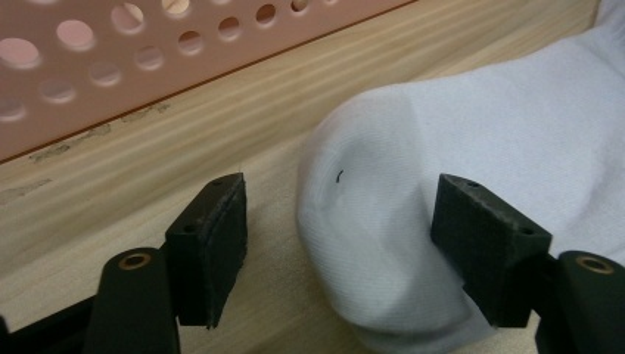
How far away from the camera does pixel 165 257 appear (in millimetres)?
65

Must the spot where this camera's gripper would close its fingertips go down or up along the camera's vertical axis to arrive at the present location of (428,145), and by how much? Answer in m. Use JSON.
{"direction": "up", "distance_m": 0.018}

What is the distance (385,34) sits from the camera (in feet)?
0.50

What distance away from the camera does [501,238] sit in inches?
2.65

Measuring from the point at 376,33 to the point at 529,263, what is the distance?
0.407 ft

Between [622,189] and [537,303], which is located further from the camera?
[622,189]

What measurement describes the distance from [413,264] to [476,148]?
4.9 cm

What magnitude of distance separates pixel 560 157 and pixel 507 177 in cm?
4.0

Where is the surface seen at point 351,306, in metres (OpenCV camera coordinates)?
(0.011, 0.037, 0.092)

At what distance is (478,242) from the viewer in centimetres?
7.5

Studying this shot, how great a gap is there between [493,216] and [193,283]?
0.216 ft

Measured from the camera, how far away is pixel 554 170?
122 millimetres

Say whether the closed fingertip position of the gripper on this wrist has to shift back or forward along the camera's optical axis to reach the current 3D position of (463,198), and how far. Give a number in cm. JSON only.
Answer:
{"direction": "back", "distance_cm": 3.3}

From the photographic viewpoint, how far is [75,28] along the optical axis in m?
0.09

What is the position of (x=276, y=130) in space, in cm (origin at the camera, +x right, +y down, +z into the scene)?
(-1.4, -1.8, 12.6)

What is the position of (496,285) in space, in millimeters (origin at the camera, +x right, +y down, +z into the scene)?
(39, 23, 68)

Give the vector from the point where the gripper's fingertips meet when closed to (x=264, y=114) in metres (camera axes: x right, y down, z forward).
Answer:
(-0.029, -0.033, 0.016)

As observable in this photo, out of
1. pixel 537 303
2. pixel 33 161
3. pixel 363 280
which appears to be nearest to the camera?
pixel 537 303

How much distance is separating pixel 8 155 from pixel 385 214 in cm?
13.1

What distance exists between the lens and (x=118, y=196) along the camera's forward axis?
0.11 m

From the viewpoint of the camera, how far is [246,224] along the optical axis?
108mm

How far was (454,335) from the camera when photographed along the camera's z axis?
3.26 inches

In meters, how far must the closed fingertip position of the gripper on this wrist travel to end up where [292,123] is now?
0.04

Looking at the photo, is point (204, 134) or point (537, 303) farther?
point (204, 134)

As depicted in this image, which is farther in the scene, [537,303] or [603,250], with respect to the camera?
[603,250]

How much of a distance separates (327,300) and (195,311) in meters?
0.05

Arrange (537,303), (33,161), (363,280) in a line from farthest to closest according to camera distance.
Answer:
(33,161)
(363,280)
(537,303)
